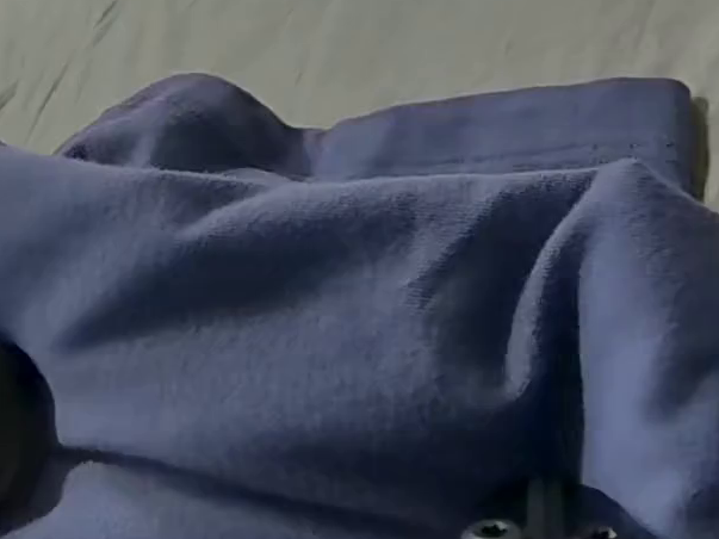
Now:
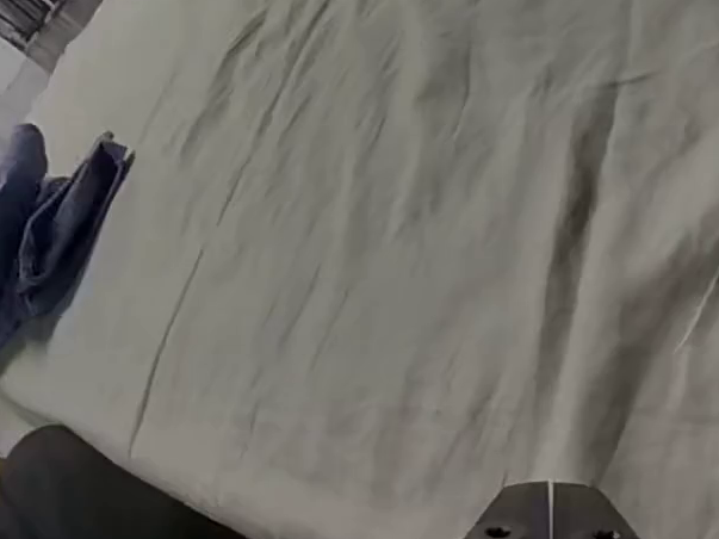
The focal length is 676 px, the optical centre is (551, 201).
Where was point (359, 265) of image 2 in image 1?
hidden
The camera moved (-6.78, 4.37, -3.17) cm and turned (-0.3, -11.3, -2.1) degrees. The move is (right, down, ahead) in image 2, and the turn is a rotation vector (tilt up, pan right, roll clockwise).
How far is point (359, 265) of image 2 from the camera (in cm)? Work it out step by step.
Same point in image 1: hidden, so can't triangulate
Depth: about 24.2 cm
